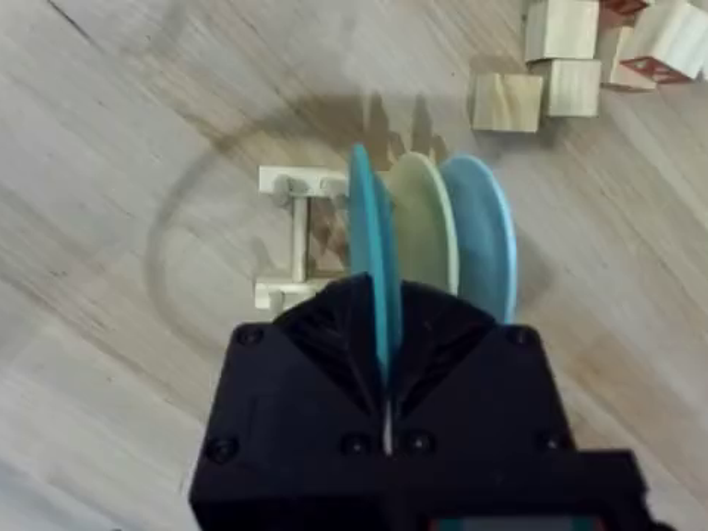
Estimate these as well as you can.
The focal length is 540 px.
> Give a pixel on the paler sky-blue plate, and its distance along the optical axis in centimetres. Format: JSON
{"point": [488, 235], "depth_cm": 23.5}
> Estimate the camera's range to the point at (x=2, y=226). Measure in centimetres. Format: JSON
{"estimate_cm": 30.6}
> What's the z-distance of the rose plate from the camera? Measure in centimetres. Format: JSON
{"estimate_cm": null}
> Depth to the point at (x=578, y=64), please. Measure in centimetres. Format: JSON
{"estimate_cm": 28.9}
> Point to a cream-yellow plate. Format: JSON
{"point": [418, 221]}
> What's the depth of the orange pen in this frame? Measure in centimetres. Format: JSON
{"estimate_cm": null}
